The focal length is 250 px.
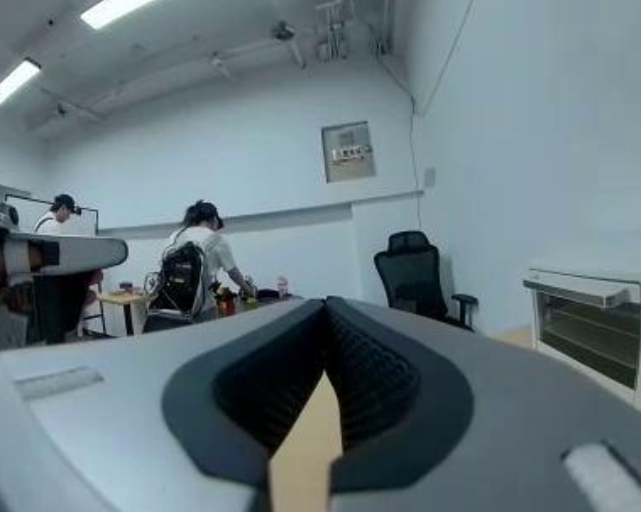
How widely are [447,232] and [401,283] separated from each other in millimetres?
548

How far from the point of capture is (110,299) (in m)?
2.198

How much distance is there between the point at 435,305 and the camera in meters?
1.879

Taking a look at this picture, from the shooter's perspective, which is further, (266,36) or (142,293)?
(142,293)

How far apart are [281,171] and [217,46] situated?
1.452 m

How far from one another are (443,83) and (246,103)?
1976mm

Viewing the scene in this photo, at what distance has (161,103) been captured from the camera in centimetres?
248.3

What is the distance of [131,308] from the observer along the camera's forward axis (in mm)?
2627

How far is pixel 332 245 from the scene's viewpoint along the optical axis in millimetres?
2334

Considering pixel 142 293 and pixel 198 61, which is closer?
pixel 198 61

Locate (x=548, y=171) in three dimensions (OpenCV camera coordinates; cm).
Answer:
(82.1, -24.8, 69.7)

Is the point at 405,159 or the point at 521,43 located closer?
the point at 521,43

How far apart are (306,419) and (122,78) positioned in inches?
141.86

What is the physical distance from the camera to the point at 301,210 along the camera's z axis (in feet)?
7.738

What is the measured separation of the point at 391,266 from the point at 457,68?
1439 millimetres

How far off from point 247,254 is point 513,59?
245.6 centimetres

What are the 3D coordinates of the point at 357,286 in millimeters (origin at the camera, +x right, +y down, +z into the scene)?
(325, 273, 2311)

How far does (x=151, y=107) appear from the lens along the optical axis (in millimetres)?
2511

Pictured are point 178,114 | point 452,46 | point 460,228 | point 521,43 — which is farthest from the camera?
point 178,114

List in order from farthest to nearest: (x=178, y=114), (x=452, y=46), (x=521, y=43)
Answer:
(x=178, y=114)
(x=452, y=46)
(x=521, y=43)

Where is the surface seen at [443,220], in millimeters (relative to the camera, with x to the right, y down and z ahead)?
(1003, -253, 1958)

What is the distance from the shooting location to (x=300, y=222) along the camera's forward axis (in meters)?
2.370

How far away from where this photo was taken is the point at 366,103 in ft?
6.939
